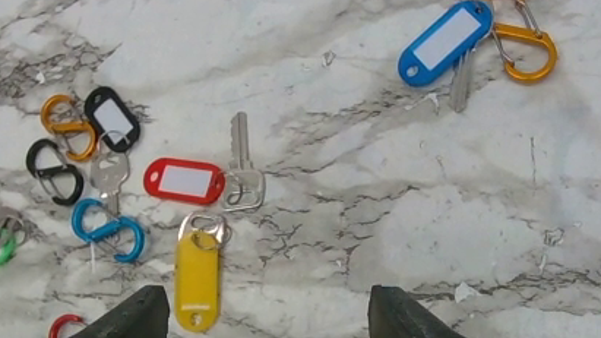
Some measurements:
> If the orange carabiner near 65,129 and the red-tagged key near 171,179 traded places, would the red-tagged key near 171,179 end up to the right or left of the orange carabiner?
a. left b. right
a
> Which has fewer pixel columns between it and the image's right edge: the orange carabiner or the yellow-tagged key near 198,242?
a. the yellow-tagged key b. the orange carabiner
a
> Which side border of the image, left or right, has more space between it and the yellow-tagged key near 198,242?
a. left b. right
b
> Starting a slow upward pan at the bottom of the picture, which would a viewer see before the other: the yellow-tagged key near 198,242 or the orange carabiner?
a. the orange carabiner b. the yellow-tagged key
b
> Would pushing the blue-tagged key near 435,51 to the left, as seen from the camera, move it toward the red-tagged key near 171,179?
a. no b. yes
b
